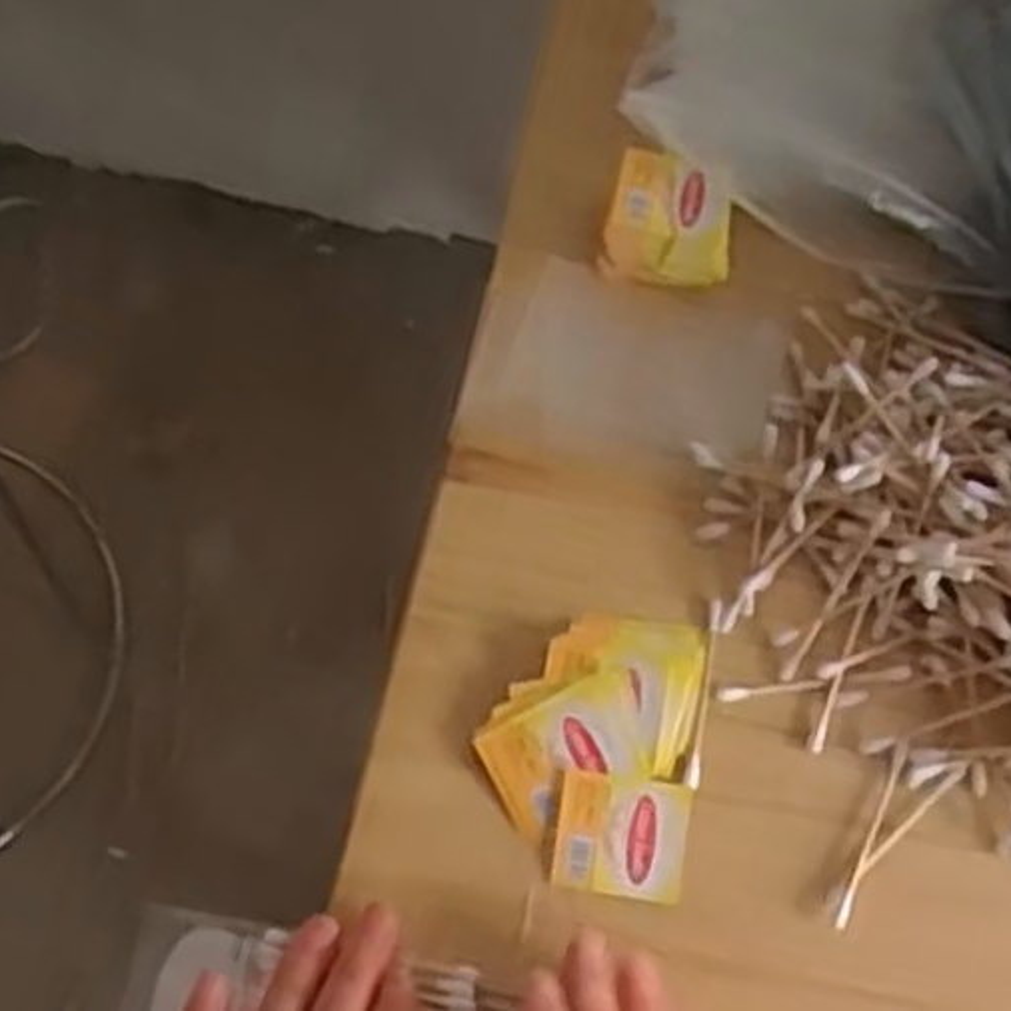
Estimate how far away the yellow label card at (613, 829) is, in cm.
49.0
